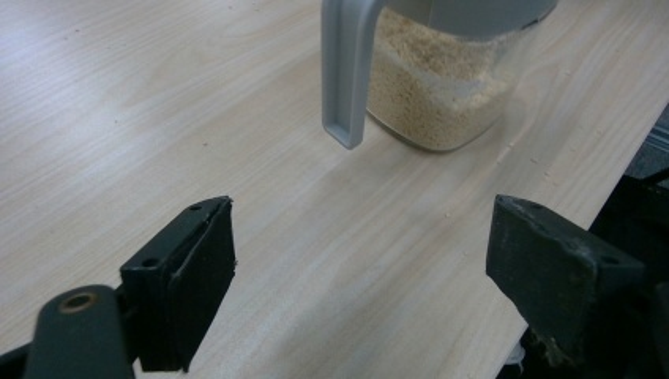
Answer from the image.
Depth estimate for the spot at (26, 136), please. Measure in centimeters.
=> 19.9 cm from the camera.
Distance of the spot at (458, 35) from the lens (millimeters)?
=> 125 mm from the camera.
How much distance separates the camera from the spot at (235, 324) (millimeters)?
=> Looks like 136 mm.
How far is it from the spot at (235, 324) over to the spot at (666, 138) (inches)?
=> Approximately 64.5 in.
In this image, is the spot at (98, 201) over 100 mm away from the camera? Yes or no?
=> yes
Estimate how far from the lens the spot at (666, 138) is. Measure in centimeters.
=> I'd say 120.7 cm.
